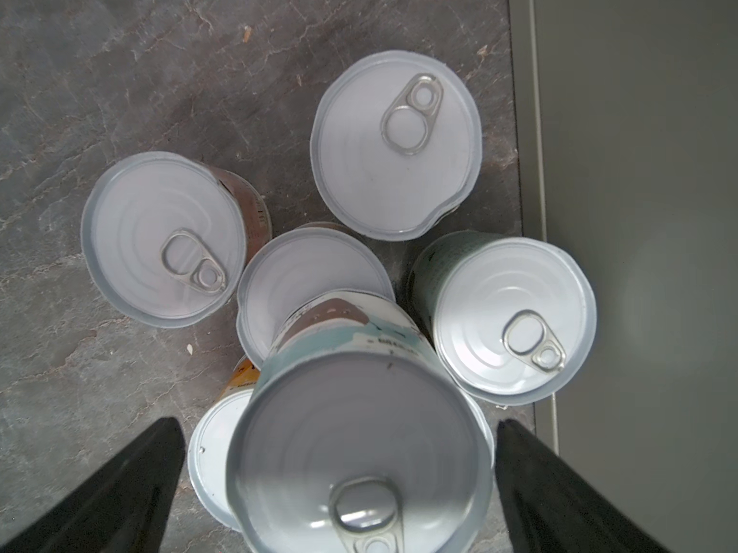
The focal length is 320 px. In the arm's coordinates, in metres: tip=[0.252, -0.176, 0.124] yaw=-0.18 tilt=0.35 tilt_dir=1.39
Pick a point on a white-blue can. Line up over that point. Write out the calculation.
White-blue can: at (359, 451)
Going straight down, the gripper lands at: (331, 441)
Offset right in the picture ≈ 0.007 m
Offset up in the picture ≈ 0.006 m, after correcting for the viewing angle (in raw pixels, the point is below the landing spot)
Picture right, in the arm's axes = (cos(yaw), sin(yaw)) = (cos(-0.18), sin(-0.18)) = (0.984, -0.179)
Picture up, in the arm's axes = (-sin(yaw), cos(yaw)) = (0.179, 0.984)
Move = offset right × picture right + offset up × picture up = 0.007 × (0.984, -0.179) + 0.006 × (0.179, 0.984) = (0.008, 0.005) m
Target = tip + move = (0.252, -0.176) + (0.008, 0.005) = (0.260, -0.171) m
Distance to move = √(0.008² + 0.005²) = 0.009 m
Already lined up (within 0.02 m)? 0.009 < 0.02, so yes
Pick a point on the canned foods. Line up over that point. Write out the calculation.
Canned foods: at (396, 146)
Going straight down, the gripper lands at: (331, 441)
Offset right in the picture ≈ 0.029 m
Offset up in the picture ≈ 0.089 m
Picture right, in the arm's axes = (cos(yaw), sin(yaw)) = (cos(-0.18), sin(-0.18)) = (0.984, -0.179)
Picture up, in the arm's axes = (-sin(yaw), cos(yaw)) = (0.179, 0.984)
Move = offset right × picture right + offset up × picture up = 0.029 × (0.984, -0.179) + 0.089 × (0.179, 0.984) = (0.044, 0.082) m
Target = tip + move = (0.252, -0.176) + (0.044, 0.082) = (0.296, -0.094) m
Distance to move = √(0.044² + 0.082²) = 0.093 m
Already lined up (within 0.02 m)? 0.093 ≥ 0.02, so no
